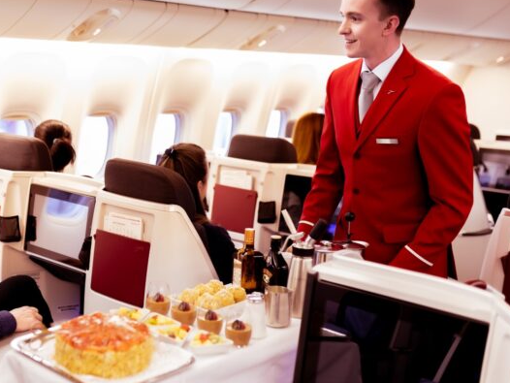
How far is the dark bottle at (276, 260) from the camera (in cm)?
272.9
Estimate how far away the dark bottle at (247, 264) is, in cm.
277.0
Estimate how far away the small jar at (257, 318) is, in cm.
236.9
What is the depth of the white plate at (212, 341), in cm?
219.3
